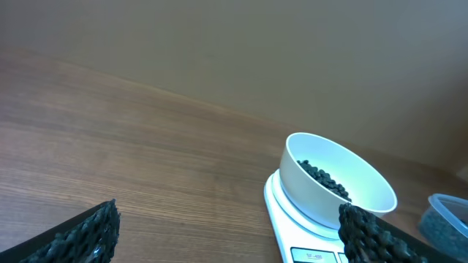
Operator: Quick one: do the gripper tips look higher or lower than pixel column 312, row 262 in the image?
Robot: Higher
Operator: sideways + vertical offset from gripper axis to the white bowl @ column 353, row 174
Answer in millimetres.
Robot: Right 200 millimetres and down 167 millimetres
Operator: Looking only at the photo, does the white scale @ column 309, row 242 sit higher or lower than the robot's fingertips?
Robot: Lower
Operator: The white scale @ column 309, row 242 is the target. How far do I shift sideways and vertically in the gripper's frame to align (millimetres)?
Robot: Right 97 millimetres and down 191 millimetres
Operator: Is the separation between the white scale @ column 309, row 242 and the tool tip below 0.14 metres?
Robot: No
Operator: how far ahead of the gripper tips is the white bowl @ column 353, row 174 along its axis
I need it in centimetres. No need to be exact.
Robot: 26 centimetres
